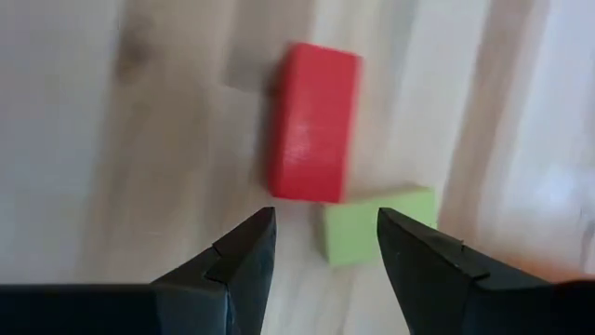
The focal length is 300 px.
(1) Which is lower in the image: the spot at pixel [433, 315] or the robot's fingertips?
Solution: The spot at pixel [433, 315] is lower in the image.
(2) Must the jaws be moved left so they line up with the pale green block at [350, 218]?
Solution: no
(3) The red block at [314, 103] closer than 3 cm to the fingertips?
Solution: no
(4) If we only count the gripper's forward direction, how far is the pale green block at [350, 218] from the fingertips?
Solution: Around 3.0 cm to go.
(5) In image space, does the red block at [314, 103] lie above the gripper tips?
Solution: Yes.
